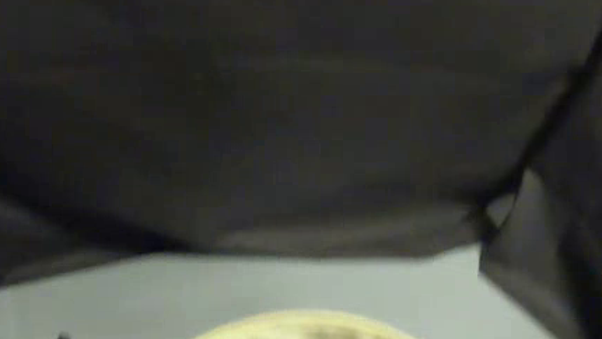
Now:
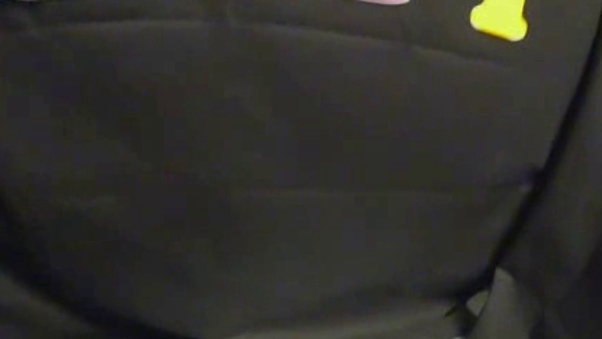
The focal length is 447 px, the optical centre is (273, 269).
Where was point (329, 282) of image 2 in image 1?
[340, 176]
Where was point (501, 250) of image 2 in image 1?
[531, 150]
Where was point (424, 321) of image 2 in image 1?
[442, 224]
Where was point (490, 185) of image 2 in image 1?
[529, 75]
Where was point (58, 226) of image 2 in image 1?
[13, 112]
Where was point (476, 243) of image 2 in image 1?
[504, 140]
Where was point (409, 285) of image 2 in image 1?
[430, 184]
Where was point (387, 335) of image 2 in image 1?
[400, 238]
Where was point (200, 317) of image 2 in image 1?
[188, 218]
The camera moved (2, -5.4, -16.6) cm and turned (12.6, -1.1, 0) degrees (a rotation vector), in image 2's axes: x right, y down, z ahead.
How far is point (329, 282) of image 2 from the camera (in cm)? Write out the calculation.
In image 1: (340, 176)
Lens distortion: too large to triangulate
Estimated depth ≈ 113.0 cm
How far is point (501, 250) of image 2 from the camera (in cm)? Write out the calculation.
In image 1: (531, 150)
Lens distortion: too large to triangulate
Estimated depth ≈ 117.7 cm
